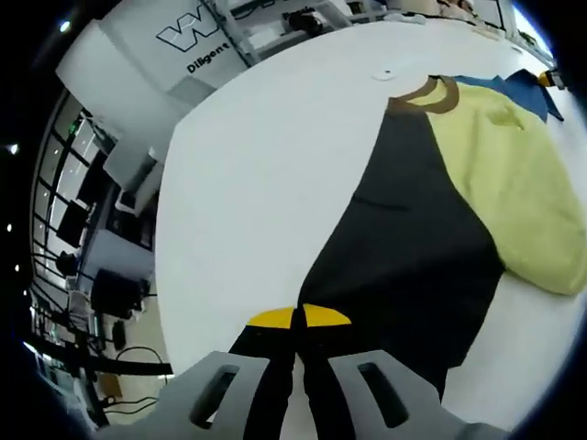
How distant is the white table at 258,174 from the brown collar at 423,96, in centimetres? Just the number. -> 23.8
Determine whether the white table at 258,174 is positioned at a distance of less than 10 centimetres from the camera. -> No.
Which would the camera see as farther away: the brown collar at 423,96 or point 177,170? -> point 177,170
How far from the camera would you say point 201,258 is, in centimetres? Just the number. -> 19.9
